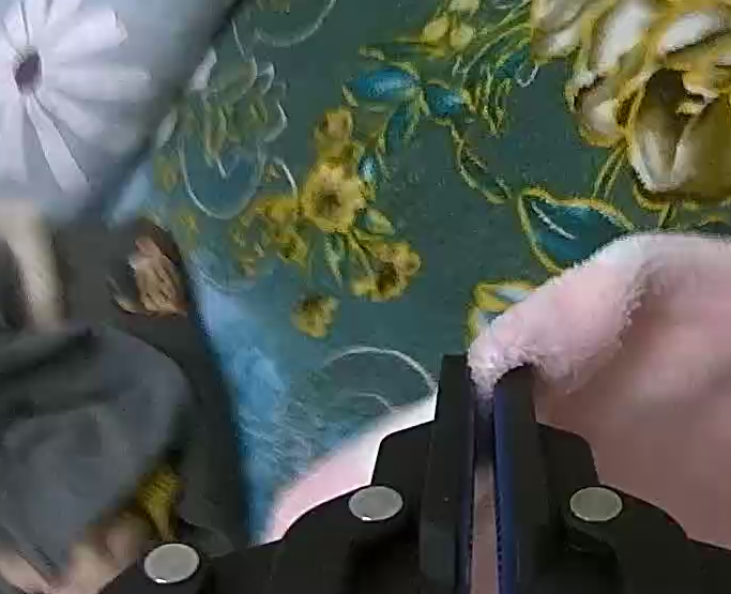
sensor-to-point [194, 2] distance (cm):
41.4
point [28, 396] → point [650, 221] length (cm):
37.0
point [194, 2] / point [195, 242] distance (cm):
16.4
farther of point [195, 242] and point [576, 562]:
point [195, 242]
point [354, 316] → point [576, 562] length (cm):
28.7
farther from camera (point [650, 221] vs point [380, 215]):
point [380, 215]
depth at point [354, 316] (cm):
36.2
